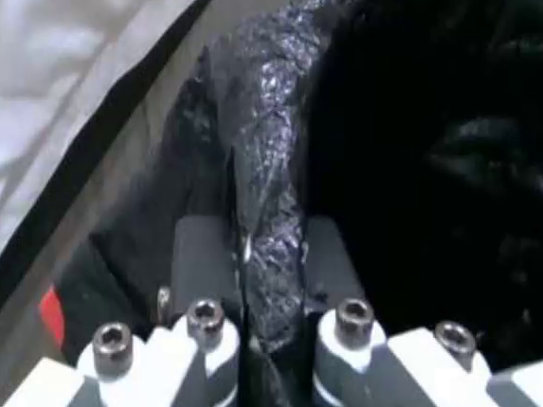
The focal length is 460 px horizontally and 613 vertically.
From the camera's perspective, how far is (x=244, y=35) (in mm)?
125

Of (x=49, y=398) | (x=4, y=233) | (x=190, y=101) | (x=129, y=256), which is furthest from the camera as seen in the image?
(x=4, y=233)

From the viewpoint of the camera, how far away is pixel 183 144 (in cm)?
13.9

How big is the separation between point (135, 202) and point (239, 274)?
0.066 m

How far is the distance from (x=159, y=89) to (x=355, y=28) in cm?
54.7

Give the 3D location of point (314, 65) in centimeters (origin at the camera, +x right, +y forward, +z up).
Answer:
(1.0, 11.8, 2.6)

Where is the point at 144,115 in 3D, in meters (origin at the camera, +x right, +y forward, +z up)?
(-0.181, 0.640, 0.095)

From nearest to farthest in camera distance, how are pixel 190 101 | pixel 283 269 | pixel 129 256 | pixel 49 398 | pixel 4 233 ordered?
pixel 49 398 → pixel 283 269 → pixel 190 101 → pixel 129 256 → pixel 4 233

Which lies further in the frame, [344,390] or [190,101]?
[190,101]

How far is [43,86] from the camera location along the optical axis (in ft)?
0.951

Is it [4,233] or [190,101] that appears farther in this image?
[4,233]

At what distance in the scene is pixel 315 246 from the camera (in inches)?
4.39

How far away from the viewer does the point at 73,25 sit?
0.308 m

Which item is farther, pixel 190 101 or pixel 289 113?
pixel 190 101

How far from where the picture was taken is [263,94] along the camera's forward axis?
0.110 m

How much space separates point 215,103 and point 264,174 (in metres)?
0.033

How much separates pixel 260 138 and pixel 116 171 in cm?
53.9

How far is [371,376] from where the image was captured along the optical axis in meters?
0.084

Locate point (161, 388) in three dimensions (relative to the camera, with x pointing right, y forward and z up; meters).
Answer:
(-0.018, 0.073, -0.023)

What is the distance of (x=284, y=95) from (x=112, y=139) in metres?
0.399

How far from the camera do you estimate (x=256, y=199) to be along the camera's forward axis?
10.1cm

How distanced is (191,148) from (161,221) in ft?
0.084

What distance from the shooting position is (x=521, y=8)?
18.4 cm
